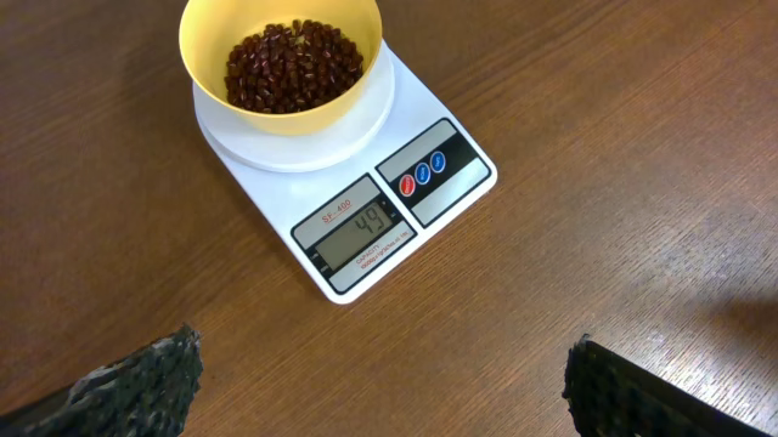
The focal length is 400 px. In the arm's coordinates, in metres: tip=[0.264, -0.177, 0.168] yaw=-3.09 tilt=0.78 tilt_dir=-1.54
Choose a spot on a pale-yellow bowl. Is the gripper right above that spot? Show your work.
Pale-yellow bowl: pixel (220, 22)
Where the gripper would land: (381, 352)
Offset right in the image ≈ -0.109 m
Offset up in the image ≈ 0.203 m
Image right, in the arm's axes = (cos(yaw), sin(yaw)) = (cos(-3.09), sin(-3.09)) = (-0.999, -0.052)
Image up, in the arm's axes = (-sin(yaw), cos(yaw)) = (0.052, -0.999)
Move = offset right × image right + offset up × image up = -0.109 × (-0.999, -0.052) + 0.203 × (0.052, -0.999) = (0.119, -0.197) m
New position = tip + move = (0.264, -0.177) + (0.119, -0.197) = (0.383, -0.374) m
Distance to move = √(0.119² + (-0.197)²) = 0.230 m
Lined up (within 0.02 m)? 0.230 ≥ 0.02, so no
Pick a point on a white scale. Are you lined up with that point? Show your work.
White scale: pixel (358, 187)
Where the gripper would land: (381, 352)
Offset right in the image ≈ -0.018 m
Offset up in the image ≈ 0.109 m
Image right, in the arm's axes = (cos(yaw), sin(yaw)) = (cos(-3.09), sin(-3.09)) = (-0.999, -0.052)
Image up, in the arm's axes = (-sin(yaw), cos(yaw)) = (0.052, -0.999)
Move = offset right × image right + offset up × image up = -0.018 × (-0.999, -0.052) + 0.109 × (0.052, -0.999) = (0.024, -0.108) m
New position = tip + move = (0.264, -0.177) + (0.024, -0.108) = (0.288, -0.285) m
Distance to move = √(0.024² + (-0.108)²) = 0.111 m
Lined up (within 0.02 m)? 0.111 ≥ 0.02, so no
